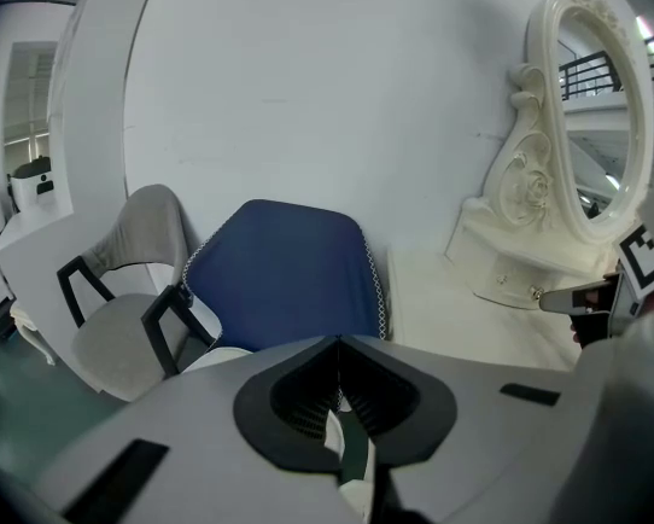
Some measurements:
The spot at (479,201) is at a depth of 10 inches.
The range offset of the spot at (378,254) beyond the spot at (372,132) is 4 inches.
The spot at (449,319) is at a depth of 8 inches.
